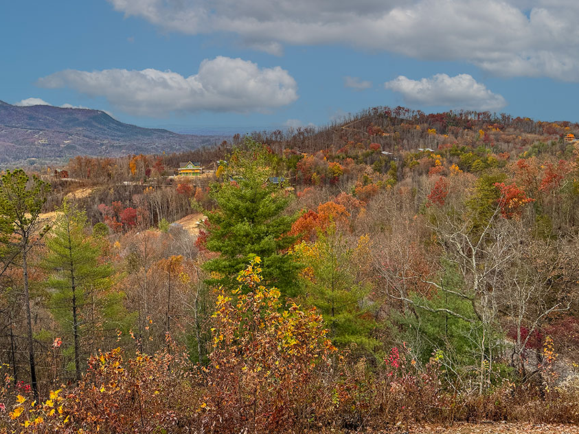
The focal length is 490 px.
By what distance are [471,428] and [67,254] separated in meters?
20.7

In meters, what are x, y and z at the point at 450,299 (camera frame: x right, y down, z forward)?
(6.40, 3.29, 19.65)

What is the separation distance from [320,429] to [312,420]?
197 mm

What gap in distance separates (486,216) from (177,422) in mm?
37225

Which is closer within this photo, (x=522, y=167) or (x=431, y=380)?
(x=431, y=380)

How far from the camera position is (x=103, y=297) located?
2610 cm

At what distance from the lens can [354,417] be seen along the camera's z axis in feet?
23.5

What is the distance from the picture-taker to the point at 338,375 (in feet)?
26.9

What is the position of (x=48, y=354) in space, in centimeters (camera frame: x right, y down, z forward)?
(-1231, 704, 2459)

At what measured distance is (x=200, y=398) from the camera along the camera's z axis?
6288 mm

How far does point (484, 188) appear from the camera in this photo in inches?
1590

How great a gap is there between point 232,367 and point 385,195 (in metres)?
52.2

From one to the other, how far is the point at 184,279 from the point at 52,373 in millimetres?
9452

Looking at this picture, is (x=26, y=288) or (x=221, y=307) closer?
(x=221, y=307)

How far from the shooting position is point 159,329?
29.6 metres

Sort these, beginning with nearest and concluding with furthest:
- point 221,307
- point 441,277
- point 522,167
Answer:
1. point 221,307
2. point 441,277
3. point 522,167

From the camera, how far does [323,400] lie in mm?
6917

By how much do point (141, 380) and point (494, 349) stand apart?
15.3 meters

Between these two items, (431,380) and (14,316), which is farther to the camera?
(14,316)

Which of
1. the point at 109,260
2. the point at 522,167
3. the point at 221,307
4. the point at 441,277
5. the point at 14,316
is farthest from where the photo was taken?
the point at 522,167

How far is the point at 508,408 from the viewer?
774 cm

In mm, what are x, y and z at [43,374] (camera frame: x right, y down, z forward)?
(-14893, 9554, 29155)

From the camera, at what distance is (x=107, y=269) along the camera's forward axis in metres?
25.0
